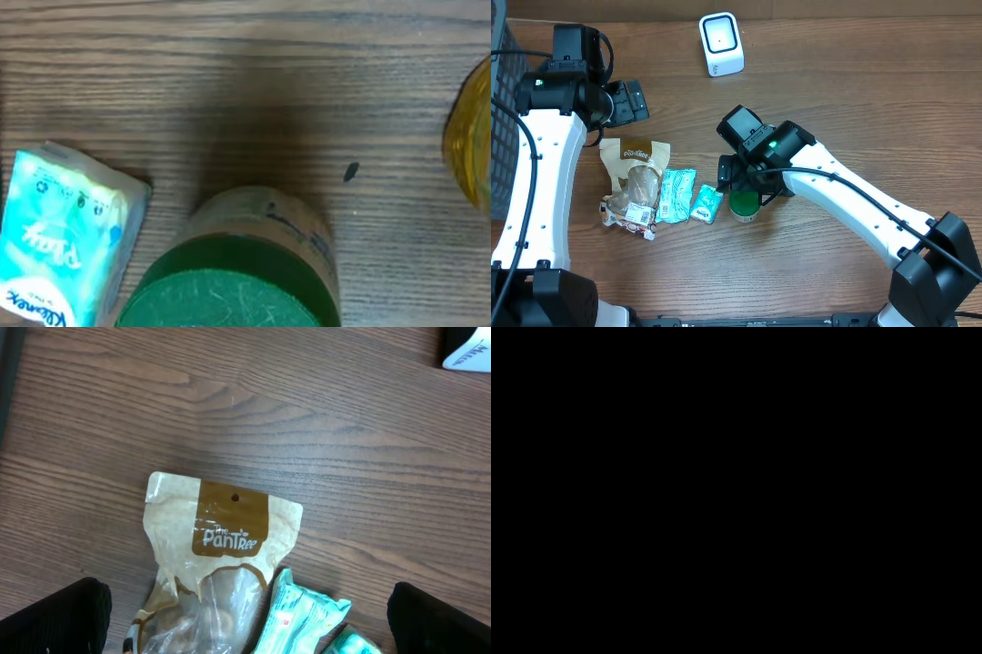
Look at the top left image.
**Question:** Measure the tissue pack @ (68, 241) for me, longest side. (Unit: millimetres) Return JSON.
**Answer:** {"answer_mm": 76}

**Question:** Can the hand, opened 40 millimeters, get around the tissue pack @ (68, 241)? Return JSON.
**Answer:** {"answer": false}

